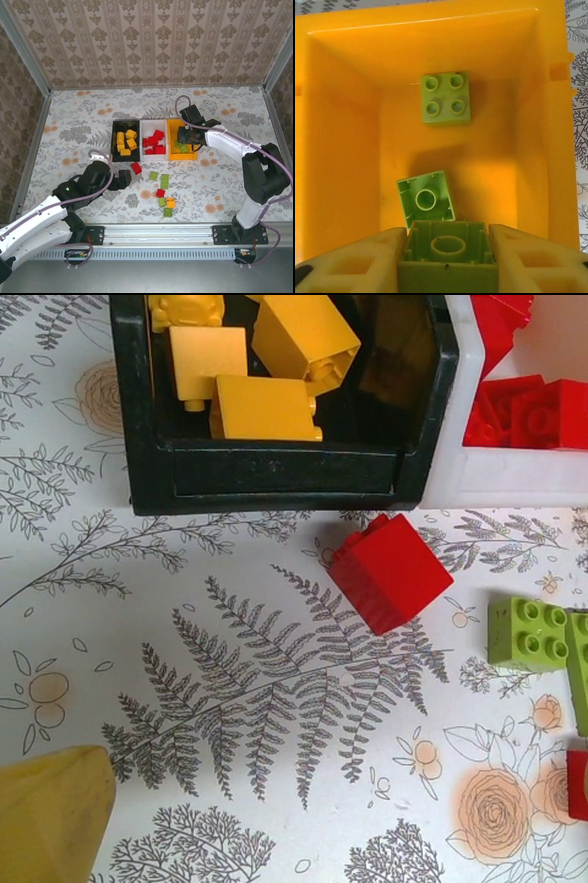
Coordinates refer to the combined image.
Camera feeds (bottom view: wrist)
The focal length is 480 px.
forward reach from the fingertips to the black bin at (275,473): 0.117 metres.
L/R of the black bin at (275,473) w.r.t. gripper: Left.
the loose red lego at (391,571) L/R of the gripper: Right.
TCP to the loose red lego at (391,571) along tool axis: 0.112 metres.
